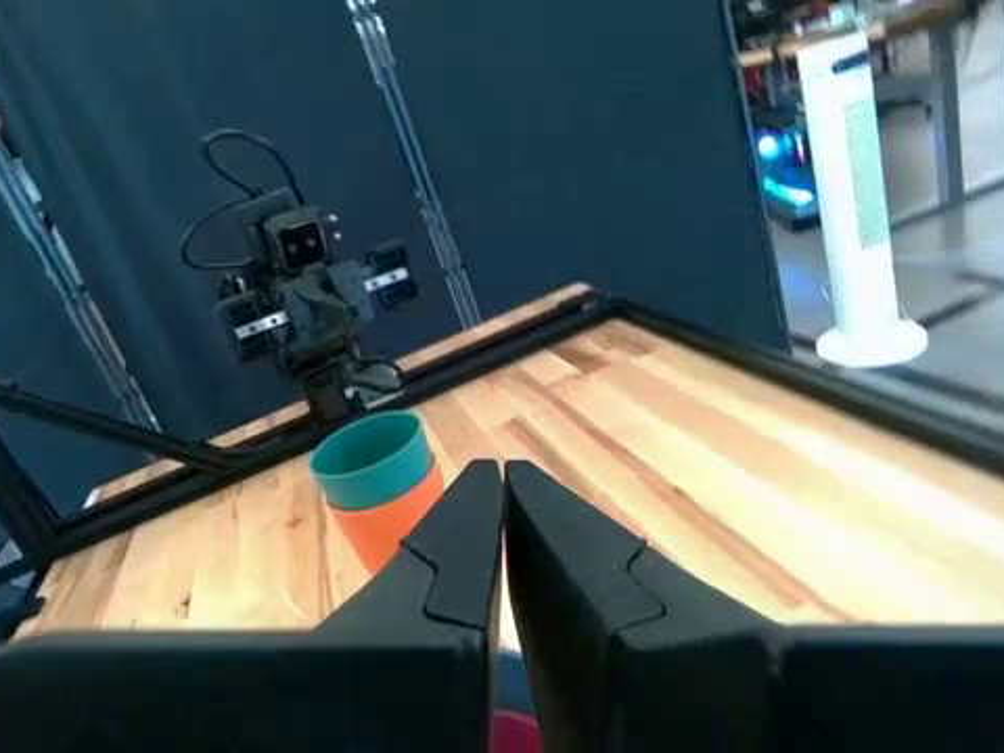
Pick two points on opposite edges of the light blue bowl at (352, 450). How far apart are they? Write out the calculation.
Physical size ≈ 7.2 cm
Edge pixels: (322, 486), (425, 435)
Size in the image = sqrt((425 - 322)^2 + (486 - 435)^2) = 115 px
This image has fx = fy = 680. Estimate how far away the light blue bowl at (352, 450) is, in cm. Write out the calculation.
Depth = focal length * physical size / size in the image = 680 * 7.2 / 115 = 42.6 cm
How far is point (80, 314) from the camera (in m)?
1.524
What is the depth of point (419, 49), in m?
1.497
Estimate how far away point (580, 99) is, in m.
1.597
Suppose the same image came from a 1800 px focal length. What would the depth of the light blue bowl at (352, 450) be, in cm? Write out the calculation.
Depth = focal length * physical size / size in the image = 1800 * 7.2 / 115 = 112.7 cm
